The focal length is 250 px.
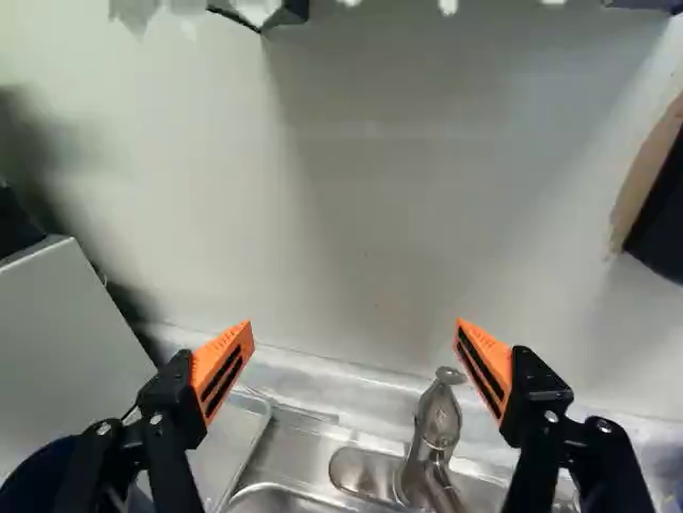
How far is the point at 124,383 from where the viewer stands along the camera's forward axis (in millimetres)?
408

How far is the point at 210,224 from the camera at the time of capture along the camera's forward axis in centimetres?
34.8

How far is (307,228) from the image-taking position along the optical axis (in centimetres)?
31.3

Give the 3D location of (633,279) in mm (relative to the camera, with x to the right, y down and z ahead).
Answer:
(284, 13, 250)

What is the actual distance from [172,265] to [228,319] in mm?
125

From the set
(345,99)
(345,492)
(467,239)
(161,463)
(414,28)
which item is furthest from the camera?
(345,492)

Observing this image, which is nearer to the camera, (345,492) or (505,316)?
(505,316)

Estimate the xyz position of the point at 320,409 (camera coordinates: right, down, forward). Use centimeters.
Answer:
(-5.4, 25.3, 45.2)

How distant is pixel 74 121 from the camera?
318 mm

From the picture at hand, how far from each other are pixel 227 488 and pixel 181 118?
1.537 feet

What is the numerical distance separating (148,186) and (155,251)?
0.114m

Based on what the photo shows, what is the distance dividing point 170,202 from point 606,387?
2.073 ft

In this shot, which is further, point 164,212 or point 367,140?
point 164,212

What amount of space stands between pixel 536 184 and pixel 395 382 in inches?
12.63

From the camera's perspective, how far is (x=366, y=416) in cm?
43.4

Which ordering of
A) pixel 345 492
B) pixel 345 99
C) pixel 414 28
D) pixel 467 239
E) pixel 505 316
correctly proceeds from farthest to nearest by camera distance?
1. pixel 345 492
2. pixel 505 316
3. pixel 467 239
4. pixel 345 99
5. pixel 414 28

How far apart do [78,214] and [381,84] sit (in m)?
0.512

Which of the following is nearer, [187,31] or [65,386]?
[187,31]

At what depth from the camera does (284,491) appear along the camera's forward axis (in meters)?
0.361

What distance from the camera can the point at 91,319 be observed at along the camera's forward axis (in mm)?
355

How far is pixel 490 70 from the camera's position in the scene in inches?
7.71

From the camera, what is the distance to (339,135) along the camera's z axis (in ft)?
0.817

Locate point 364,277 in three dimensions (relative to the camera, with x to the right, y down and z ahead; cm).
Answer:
(1.7, 1.4, 33.0)
